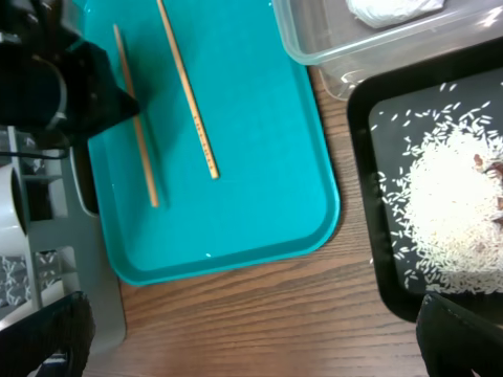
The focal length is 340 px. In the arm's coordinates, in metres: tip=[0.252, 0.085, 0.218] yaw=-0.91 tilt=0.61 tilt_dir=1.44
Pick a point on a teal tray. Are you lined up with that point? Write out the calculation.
Teal tray: at (253, 218)
Where the gripper would land, going straight down: (367, 227)
Error right in the picture ≈ -0.116 m
Error up in the picture ≈ 0.001 m
Picture right, in the arm's axes = (cos(yaw), sin(yaw)) = (cos(-0.91), sin(-0.91)) = (0.614, -0.790)
Picture up, in the arm's axes = (-sin(yaw), cos(yaw)) = (0.790, 0.614)
Move = error right * picture right + error up * picture up = -0.116 * (0.614, -0.790) + 0.001 * (0.790, 0.614) = (-0.070, 0.092) m
New position = tip + move = (0.252, 0.085) + (-0.070, 0.092) = (0.182, 0.177) m
Length of the move = sqrt((-0.070)^2 + 0.092^2) = 0.116 m
Lined up (within 0.02 m)? 0.116 >= 0.02, so no
